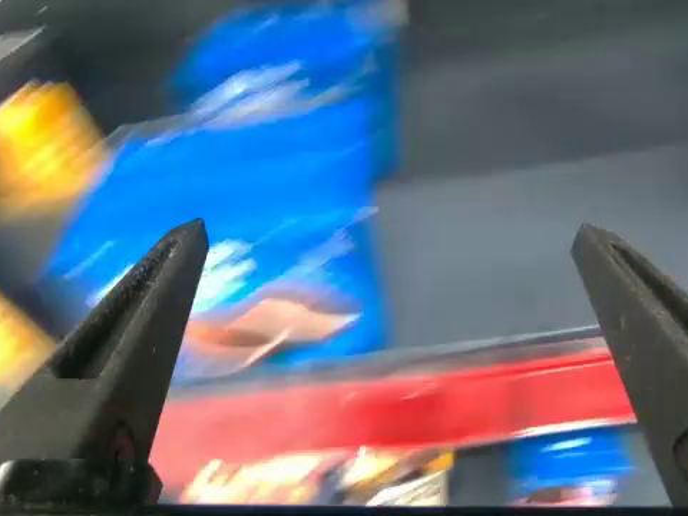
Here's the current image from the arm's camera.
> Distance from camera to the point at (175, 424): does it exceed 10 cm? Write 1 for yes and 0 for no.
1
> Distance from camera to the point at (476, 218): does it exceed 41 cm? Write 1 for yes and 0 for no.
0
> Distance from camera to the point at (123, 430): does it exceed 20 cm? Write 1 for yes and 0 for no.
0
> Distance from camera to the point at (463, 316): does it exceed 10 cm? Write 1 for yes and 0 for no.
1
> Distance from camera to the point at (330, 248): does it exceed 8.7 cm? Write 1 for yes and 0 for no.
1
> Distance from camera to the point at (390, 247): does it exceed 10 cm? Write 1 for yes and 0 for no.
1
